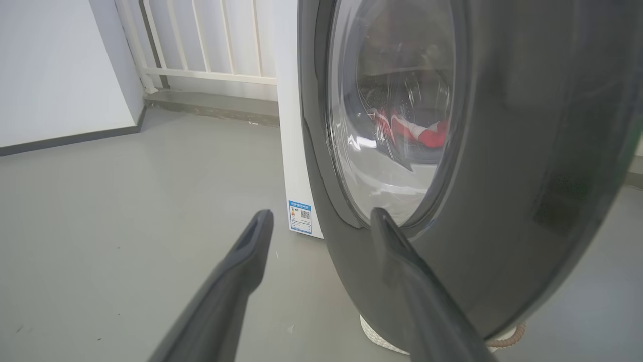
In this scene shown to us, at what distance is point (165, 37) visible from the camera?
52.29 inches

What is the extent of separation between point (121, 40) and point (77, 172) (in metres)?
0.785

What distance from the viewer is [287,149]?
57.2 cm

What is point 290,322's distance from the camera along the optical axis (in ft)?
1.790

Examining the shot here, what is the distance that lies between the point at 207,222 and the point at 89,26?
1118mm

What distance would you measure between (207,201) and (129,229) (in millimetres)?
243

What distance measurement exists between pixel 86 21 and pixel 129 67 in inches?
12.86

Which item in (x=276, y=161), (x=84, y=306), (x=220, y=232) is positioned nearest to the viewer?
(x=84, y=306)

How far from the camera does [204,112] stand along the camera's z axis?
145.1 cm

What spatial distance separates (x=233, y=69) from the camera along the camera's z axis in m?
1.323

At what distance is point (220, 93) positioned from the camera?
1.497 m

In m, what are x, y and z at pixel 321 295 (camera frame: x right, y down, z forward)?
(-0.001, 0.243, 0.601)

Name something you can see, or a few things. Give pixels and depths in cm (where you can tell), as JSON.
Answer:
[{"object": "door", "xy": [502, 150]}, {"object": "blue label", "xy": [300, 217], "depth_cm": 69.1}, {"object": "white railing", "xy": [201, 51], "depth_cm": 132.4}]

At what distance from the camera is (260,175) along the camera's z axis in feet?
3.326

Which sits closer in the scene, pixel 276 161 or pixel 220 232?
pixel 220 232

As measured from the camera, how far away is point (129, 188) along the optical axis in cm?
93.3

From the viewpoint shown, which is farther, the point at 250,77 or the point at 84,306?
the point at 250,77

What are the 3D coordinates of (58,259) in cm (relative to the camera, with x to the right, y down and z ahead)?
(-74.4, 17.5, 65.6)
